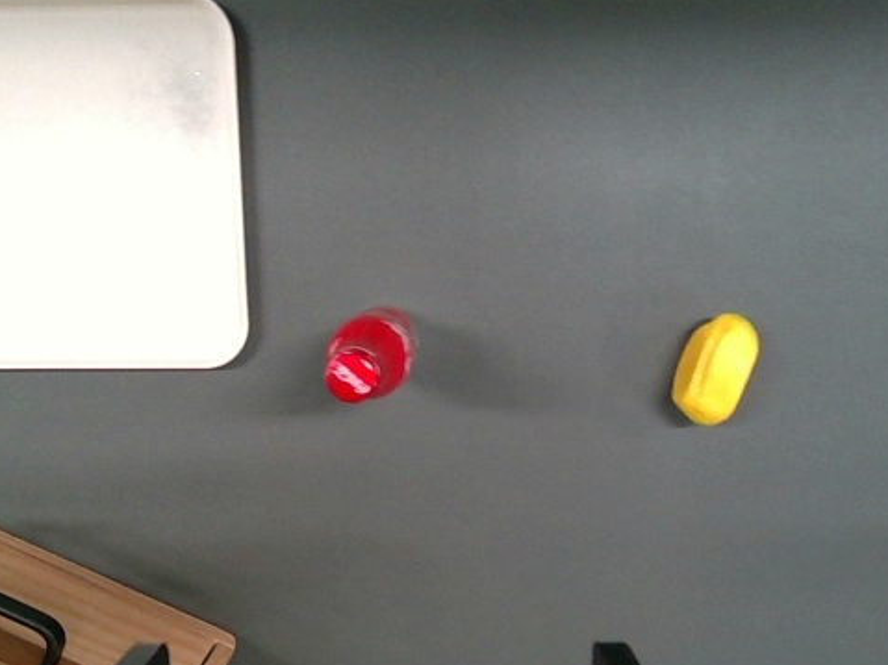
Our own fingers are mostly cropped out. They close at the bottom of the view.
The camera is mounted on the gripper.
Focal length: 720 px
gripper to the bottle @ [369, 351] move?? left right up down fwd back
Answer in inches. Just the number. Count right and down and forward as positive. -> -0.7, -2.2, +9.7
